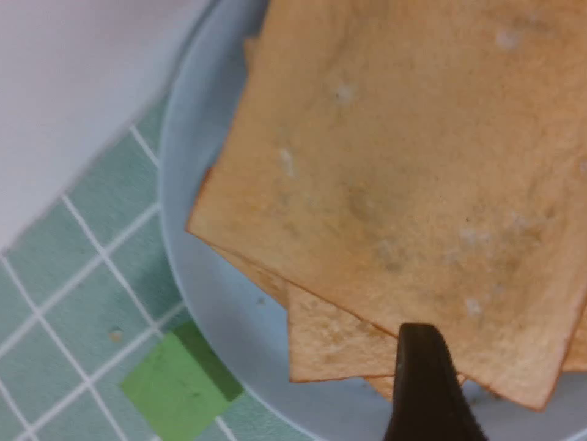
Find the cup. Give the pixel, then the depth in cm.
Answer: I don't see the cup anywhere in the frame.
From the viewpoint of this shot, is the surface at column 521, row 119 under 27 cm away? (yes/no)
Answer: yes
Need to know the nearer one: the surface at column 25, row 179 or the surface at column 499, row 253.
Answer: Of the surface at column 25, row 179 and the surface at column 499, row 253, the camera is closer to the surface at column 499, row 253.
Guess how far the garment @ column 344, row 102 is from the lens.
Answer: No garment in view, so I can't say.
